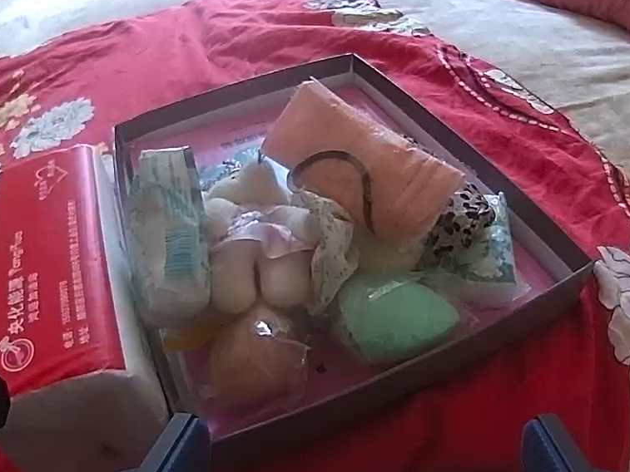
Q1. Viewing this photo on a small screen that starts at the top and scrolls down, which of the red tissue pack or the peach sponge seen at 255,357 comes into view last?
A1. the peach sponge

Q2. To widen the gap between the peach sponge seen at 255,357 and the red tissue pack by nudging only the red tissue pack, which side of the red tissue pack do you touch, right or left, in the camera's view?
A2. right

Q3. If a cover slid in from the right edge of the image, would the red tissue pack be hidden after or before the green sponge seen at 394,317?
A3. after

